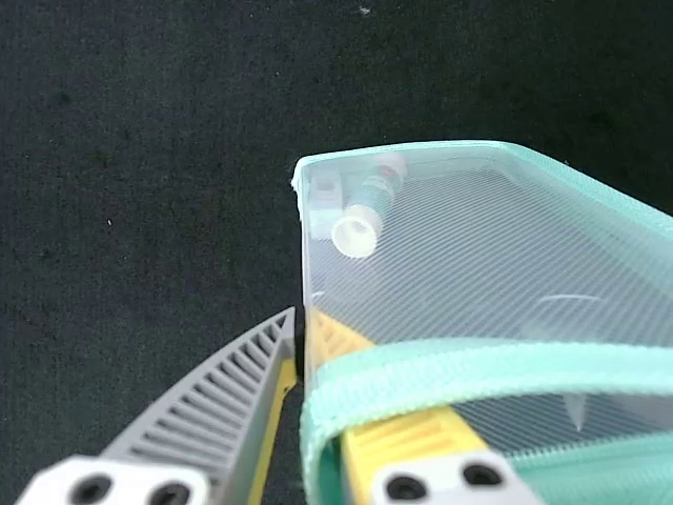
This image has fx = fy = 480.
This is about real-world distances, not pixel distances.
[request] How far does the spot at pixel (83, 305) sit from the spot at pixel (270, 18)?
[reply] 195 mm
[request] How far does the spot at pixel (285, 66) sit from the spot at pixel (120, 40)?
[reply] 94 mm
[request] How far does the spot at pixel (400, 86) sit from the spot at pixel (413, 122)?
[reply] 22 mm
